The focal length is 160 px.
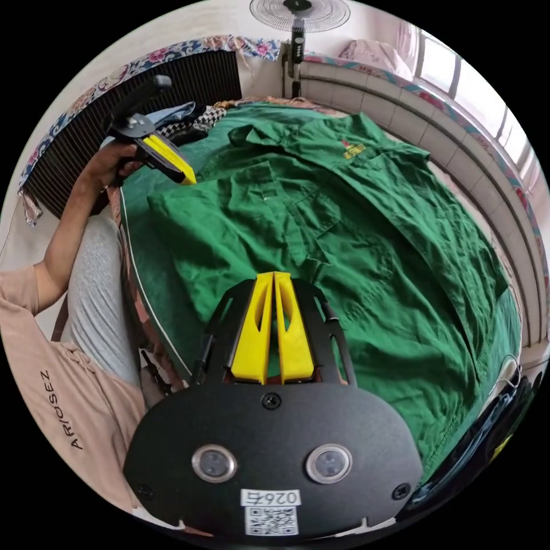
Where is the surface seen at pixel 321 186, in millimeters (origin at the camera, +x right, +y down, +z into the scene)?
(96, -197, 299)

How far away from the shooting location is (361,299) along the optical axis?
239 mm

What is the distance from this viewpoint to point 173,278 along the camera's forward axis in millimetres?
248

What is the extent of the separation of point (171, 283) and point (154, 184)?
37.4cm

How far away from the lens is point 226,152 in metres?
0.337

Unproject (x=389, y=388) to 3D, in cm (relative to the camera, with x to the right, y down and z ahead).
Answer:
(18.4, 17.5, 18.5)

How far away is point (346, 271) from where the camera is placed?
0.256 meters

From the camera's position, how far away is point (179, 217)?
235mm

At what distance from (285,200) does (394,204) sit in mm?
231

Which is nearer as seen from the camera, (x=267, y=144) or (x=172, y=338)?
(x=172, y=338)

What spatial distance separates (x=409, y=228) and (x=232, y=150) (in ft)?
1.493

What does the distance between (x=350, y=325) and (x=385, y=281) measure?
10.3cm

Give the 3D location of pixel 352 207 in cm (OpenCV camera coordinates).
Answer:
(15.3, -14.5, 28.3)

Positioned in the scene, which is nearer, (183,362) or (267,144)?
(183,362)

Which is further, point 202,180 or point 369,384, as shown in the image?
point 202,180

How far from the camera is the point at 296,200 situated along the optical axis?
29.7cm

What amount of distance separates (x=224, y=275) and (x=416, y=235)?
13.96 inches

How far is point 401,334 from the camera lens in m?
0.209

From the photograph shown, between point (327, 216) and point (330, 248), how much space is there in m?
0.067

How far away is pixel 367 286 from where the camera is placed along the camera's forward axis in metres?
0.245

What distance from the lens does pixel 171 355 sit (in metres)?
0.216
